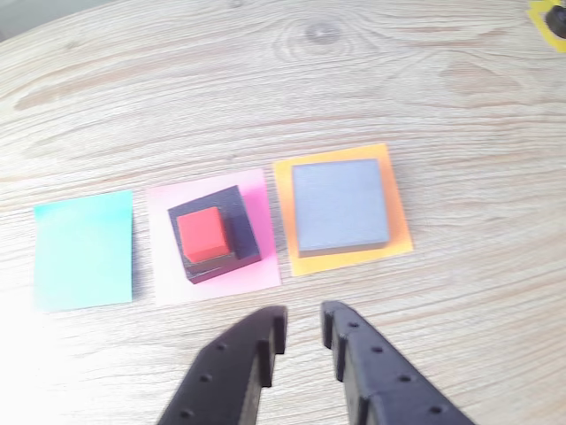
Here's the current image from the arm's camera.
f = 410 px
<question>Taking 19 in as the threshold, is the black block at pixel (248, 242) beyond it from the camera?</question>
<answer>No</answer>
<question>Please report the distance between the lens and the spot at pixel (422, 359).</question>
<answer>~12.0 in</answer>
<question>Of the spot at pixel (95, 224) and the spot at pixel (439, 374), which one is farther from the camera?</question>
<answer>The spot at pixel (95, 224)</answer>
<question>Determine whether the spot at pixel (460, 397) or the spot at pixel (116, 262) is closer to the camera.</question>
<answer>The spot at pixel (460, 397)</answer>
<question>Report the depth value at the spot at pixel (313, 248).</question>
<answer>~12.9 in</answer>
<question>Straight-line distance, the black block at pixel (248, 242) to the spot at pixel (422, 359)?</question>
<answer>~7.1 in</answer>
